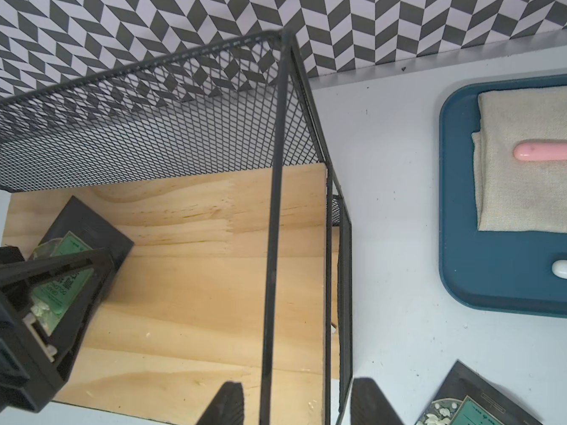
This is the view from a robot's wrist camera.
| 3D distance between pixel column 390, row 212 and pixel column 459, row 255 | 8.0 centimetres. |
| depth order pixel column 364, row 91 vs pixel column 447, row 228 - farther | Pixel column 364, row 91. |
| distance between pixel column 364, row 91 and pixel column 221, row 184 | 27.8 centimetres. |
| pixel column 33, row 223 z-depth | 23.3 centimetres. |
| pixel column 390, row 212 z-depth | 34.1 centimetres. |
